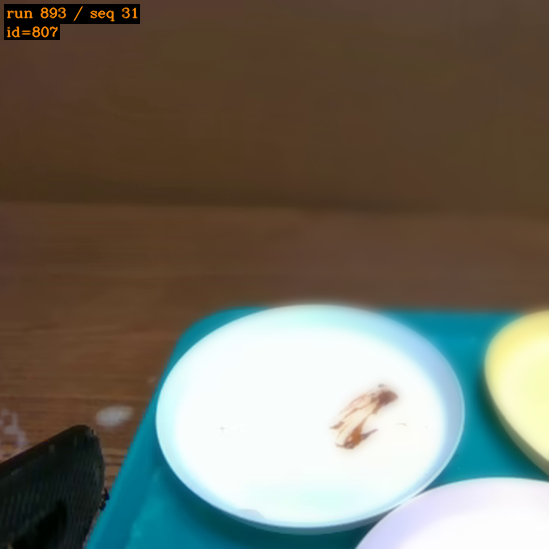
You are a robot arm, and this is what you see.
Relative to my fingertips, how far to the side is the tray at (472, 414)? 8.5 centimeters right
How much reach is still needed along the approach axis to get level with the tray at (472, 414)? 18.2 centimeters
